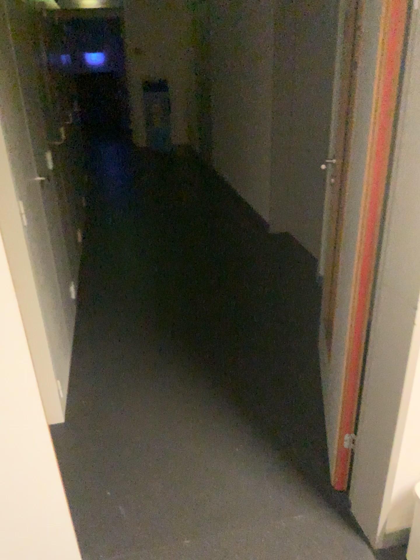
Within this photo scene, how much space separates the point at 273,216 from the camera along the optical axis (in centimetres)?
424

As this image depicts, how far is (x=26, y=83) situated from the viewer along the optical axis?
2.30 meters

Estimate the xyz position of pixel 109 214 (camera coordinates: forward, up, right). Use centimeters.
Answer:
(471, 60, -100)

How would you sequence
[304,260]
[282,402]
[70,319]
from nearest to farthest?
[282,402]
[70,319]
[304,260]

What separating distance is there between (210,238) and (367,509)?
9.34 ft

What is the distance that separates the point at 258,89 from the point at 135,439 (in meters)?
3.16

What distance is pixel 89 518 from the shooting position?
163cm

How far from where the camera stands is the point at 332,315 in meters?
1.53

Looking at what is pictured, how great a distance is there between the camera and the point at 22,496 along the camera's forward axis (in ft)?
4.25

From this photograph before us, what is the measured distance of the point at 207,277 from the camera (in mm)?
3385

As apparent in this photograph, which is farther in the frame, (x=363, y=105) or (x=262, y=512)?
(x=262, y=512)

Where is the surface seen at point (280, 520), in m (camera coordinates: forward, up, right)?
(1.60, -0.84, 0.24)

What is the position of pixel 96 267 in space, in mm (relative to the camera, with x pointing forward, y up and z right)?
(3598, 54, -866)

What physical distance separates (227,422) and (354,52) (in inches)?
58.9

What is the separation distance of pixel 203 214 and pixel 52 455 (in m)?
3.57

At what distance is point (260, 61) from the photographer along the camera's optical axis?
3912 millimetres

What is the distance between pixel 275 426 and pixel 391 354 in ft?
2.96

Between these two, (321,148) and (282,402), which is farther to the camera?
(321,148)

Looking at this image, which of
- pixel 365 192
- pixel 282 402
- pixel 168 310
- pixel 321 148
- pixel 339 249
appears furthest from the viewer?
pixel 321 148

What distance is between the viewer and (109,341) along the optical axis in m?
2.66

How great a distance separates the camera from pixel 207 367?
2.41 metres

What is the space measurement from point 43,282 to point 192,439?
942mm

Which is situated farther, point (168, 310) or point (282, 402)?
point (168, 310)
